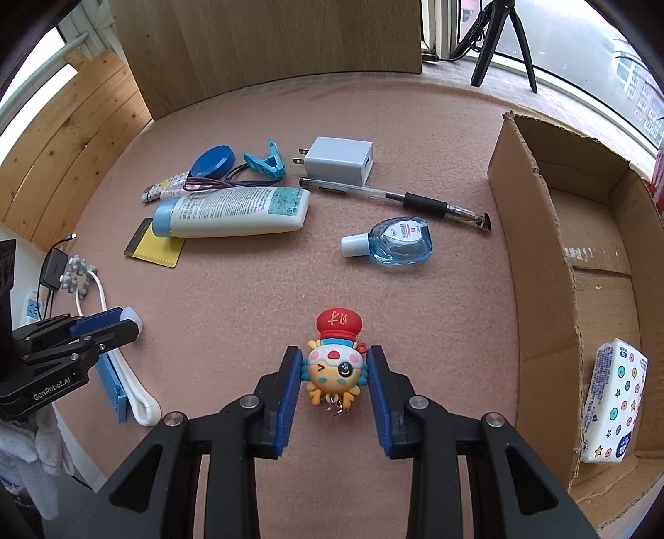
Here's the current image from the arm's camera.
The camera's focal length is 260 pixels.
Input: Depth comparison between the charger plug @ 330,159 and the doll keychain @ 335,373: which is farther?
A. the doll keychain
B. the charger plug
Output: B
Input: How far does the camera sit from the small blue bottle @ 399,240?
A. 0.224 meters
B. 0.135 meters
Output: B
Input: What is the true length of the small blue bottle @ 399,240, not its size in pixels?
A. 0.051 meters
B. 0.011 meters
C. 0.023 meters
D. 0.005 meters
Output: A
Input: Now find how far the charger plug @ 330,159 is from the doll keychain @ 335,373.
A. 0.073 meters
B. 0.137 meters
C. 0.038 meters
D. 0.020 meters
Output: B
